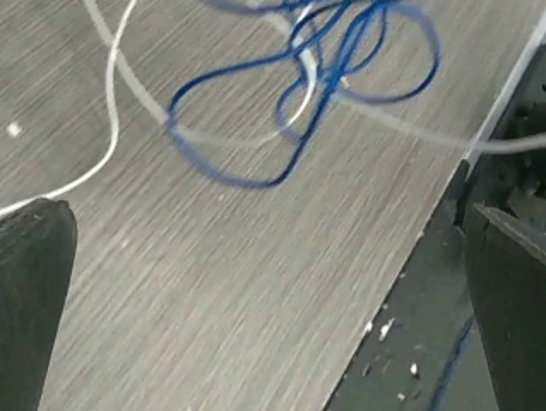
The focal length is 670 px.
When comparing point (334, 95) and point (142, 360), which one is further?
point (334, 95)

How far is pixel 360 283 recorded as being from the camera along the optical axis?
35.7 centimetres

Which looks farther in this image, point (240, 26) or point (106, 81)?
point (240, 26)

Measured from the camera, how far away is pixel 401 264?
0.378 metres

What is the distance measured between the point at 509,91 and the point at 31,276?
1.374 feet

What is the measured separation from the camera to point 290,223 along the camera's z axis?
33.6 cm

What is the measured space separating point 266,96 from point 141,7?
77 mm

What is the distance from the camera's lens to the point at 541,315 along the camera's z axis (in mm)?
108

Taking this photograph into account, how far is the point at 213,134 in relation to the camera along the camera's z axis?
317mm

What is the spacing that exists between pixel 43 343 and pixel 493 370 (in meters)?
0.087

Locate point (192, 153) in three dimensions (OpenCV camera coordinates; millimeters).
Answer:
(-37, -24, 308)

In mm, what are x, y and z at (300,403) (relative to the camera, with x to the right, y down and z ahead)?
(13, 91, 323)

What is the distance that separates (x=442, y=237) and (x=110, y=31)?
22.5 centimetres

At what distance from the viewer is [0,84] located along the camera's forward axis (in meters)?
0.261

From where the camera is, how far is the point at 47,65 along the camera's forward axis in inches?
10.76

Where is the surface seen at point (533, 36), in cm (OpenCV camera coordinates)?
(20.2, -13.1, 50.7)

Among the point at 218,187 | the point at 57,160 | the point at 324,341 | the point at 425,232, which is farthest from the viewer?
the point at 425,232

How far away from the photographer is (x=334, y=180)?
1.176 ft

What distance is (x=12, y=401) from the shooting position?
120 mm

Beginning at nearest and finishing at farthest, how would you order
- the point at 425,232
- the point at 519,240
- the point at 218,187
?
1. the point at 519,240
2. the point at 218,187
3. the point at 425,232

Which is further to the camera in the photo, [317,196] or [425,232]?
[425,232]

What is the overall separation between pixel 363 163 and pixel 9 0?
0.655 feet

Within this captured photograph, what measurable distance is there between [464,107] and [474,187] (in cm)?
5.8
